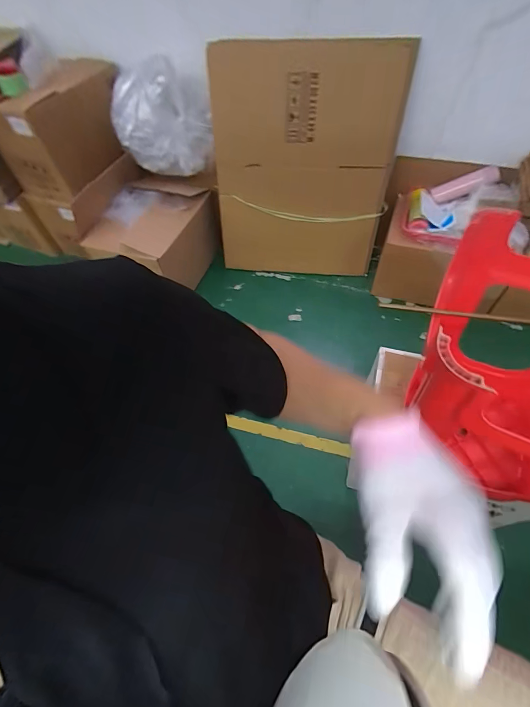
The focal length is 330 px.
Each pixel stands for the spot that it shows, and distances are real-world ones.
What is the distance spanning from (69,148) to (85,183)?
0.410 ft

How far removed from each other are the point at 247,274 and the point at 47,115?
949mm

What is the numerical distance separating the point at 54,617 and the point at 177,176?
1.518 m

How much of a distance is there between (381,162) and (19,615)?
4.792 ft

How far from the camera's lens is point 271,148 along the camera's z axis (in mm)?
1299

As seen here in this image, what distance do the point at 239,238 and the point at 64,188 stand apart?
28.99 inches

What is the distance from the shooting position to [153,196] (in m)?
1.381

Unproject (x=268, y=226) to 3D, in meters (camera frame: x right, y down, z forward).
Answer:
(0.014, -0.563, 1.471)

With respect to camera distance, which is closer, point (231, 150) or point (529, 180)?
point (529, 180)

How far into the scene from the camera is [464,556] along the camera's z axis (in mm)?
204

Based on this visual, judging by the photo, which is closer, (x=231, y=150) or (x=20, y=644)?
(x=20, y=644)

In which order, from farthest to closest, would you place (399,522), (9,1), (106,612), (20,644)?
(9,1), (399,522), (106,612), (20,644)

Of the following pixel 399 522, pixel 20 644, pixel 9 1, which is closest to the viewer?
pixel 20 644

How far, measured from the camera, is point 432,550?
0.208m

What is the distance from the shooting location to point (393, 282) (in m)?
1.364

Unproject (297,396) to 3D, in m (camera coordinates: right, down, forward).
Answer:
(0.033, 0.043, 0.336)

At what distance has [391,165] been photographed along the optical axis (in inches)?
50.75

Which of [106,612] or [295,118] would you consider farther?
[295,118]

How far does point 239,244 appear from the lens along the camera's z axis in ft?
5.093

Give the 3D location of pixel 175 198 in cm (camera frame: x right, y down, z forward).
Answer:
(-37.8, -65.2, 139.3)

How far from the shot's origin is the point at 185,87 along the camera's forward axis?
3.976ft

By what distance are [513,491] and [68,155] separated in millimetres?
1725

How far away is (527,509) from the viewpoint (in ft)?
2.495
